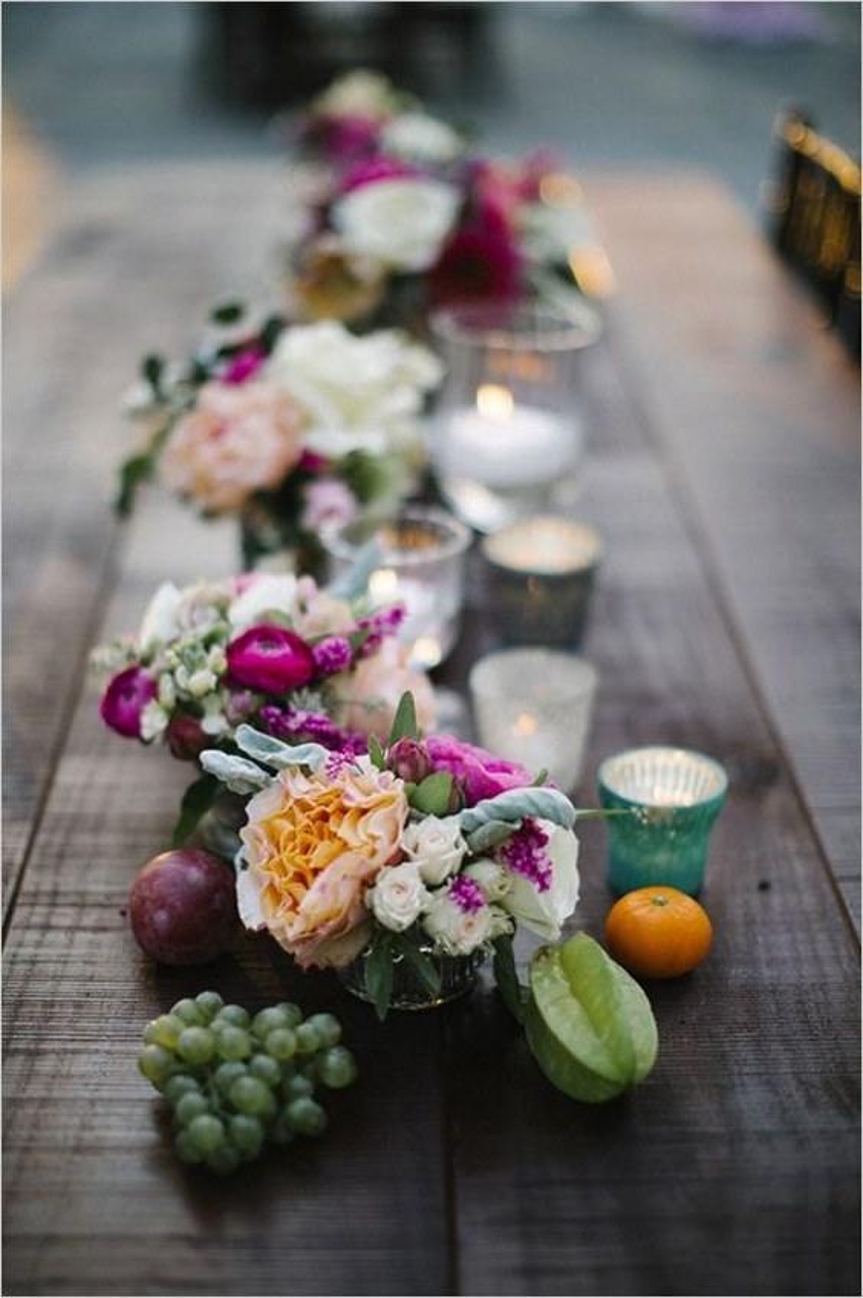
Prompt: The clear glass votive at 508,409 to the green grape bunch at 242,1076, how far?
Response: 2.5 feet.

Prompt: Between the teal glass votive at 660,816 and pixel 394,424, what's the distance?
Response: 1.3 feet.

Prompt: Using depth, how far is pixel 612,694 from the glass vase at 412,980?
Response: 1.2 feet.

